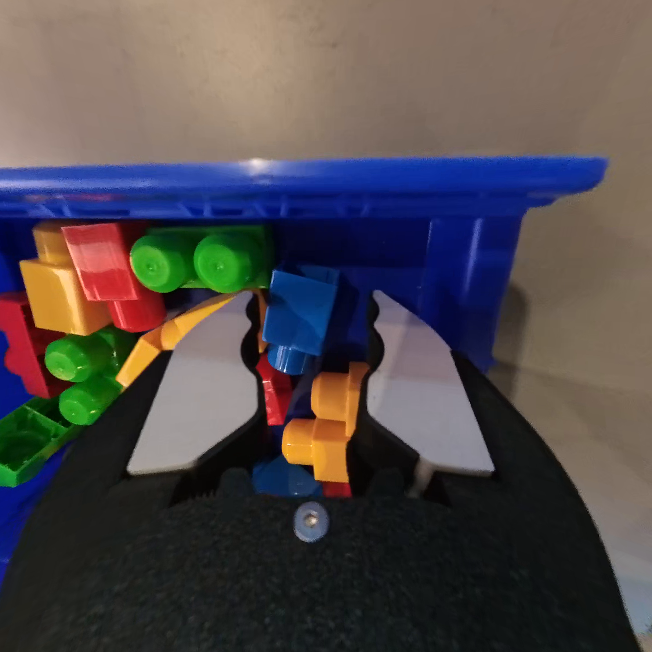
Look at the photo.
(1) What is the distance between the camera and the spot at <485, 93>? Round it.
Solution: It's 13cm away.
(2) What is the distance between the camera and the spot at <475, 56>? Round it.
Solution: It's 12cm away.
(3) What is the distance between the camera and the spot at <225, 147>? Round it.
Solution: It's 15cm away.
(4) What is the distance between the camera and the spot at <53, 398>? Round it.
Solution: It's 20cm away.
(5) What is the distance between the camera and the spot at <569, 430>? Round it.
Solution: It's 19cm away.
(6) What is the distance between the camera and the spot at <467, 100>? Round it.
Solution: It's 13cm away.
